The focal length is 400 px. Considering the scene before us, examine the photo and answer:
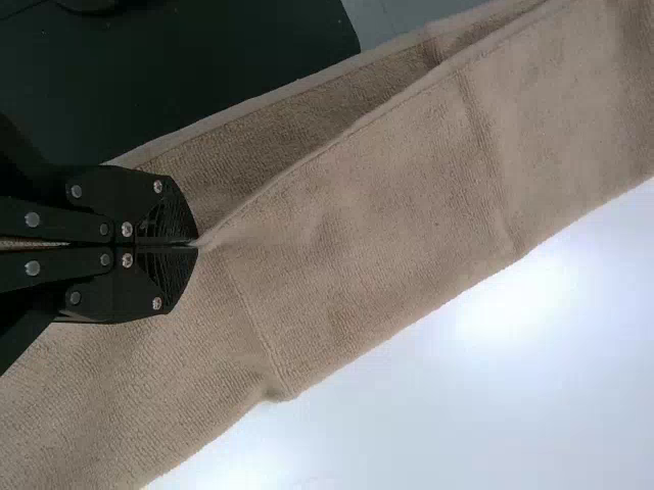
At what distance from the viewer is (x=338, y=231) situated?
10.28 inches

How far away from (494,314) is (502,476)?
0.16m

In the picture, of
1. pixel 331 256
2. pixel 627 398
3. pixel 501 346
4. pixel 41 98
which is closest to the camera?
pixel 331 256

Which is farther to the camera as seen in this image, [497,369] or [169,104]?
[169,104]

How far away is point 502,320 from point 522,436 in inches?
4.64

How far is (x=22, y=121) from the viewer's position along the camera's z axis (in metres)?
0.58

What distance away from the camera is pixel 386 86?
265 millimetres

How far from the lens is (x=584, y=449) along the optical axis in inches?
15.02

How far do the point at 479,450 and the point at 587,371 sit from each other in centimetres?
12.5

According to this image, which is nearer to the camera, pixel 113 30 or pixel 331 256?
pixel 331 256

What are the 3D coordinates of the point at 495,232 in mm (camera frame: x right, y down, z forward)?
(119, -8, 292)

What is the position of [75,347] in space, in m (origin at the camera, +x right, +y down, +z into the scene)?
(-0.149, 0.061, 0.231)

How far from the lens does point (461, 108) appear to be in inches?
10.67

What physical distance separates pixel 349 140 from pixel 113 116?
0.51 m

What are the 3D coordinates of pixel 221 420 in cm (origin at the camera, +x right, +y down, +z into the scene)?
(-7.0, 11.3, 25.3)

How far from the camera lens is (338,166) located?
0.833 feet

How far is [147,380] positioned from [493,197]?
25.8cm

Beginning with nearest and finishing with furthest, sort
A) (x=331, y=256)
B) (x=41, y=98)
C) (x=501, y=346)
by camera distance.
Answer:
(x=331, y=256) → (x=501, y=346) → (x=41, y=98)

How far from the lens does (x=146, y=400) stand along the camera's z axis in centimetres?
23.8

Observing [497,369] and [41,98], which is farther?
[41,98]

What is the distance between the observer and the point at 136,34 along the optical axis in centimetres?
60.2

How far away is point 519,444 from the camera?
0.35 meters

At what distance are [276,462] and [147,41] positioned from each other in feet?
2.02
